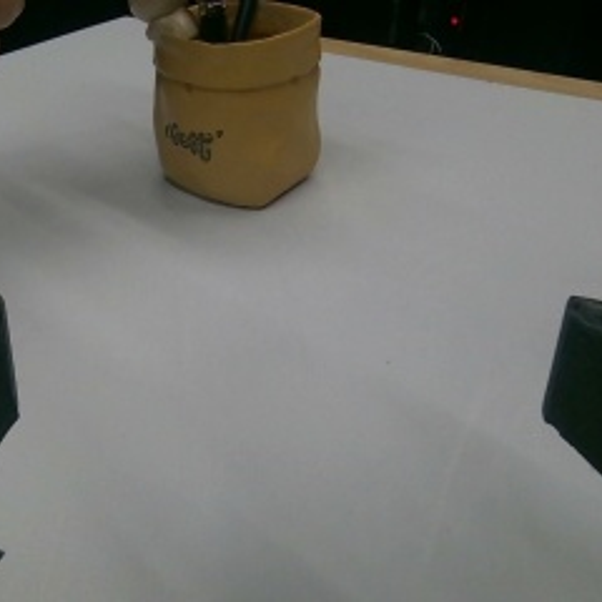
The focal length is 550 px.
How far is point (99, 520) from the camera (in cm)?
14.7
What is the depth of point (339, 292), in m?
0.213
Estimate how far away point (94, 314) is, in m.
0.213
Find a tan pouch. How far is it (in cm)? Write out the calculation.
Pixel: (237, 131)
Edges: (237, 43), (237, 204)
Apparent size = 204 - 43 = 161 px
Real size: about 7.1 cm
Depth = focal length * real size / apparent size = 550 * 7.1 / 161 = 24.3 cm
